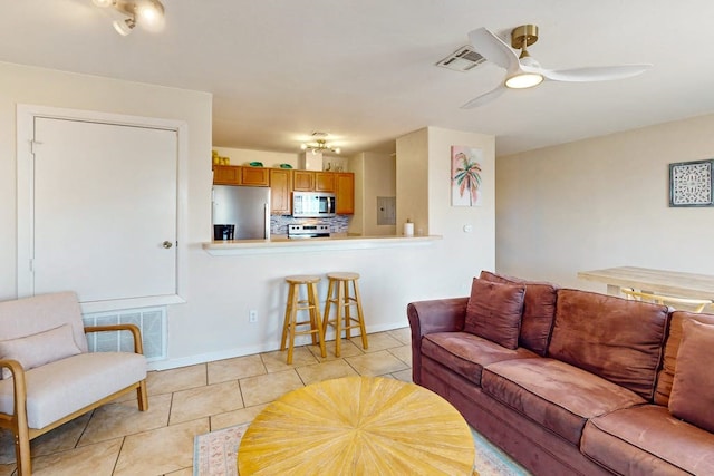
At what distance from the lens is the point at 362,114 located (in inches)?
143

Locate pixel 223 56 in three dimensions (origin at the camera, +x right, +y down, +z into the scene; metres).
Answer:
(-0.92, -1.26, 2.32)

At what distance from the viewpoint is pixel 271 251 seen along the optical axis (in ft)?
10.9

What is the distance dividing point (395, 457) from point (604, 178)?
493cm

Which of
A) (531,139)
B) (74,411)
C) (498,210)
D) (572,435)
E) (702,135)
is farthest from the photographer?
(498,210)

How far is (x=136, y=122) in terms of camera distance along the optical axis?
277 centimetres

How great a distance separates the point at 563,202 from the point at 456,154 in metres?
2.05

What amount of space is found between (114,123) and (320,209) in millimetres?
3505

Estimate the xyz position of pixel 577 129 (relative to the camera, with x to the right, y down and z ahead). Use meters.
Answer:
(2.83, -1.39, 4.31)

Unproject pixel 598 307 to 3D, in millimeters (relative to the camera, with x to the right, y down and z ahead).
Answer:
(1363, 390, 1893)

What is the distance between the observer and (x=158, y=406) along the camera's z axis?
7.70 feet

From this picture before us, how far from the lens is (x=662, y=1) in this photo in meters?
1.75

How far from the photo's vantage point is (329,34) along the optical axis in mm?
2053

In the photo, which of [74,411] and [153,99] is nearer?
[74,411]

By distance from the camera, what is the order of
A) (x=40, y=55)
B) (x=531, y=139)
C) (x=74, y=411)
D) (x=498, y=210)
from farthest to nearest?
(x=498, y=210) → (x=531, y=139) → (x=40, y=55) → (x=74, y=411)

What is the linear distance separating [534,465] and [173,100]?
141 inches

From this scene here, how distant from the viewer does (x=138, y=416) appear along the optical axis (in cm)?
222

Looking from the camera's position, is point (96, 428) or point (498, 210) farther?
point (498, 210)

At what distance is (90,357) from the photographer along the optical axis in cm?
213

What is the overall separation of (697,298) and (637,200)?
2.29 meters

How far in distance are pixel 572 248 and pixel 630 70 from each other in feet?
12.1

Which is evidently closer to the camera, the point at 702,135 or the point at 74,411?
the point at 74,411

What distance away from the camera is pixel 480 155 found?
4.51 meters
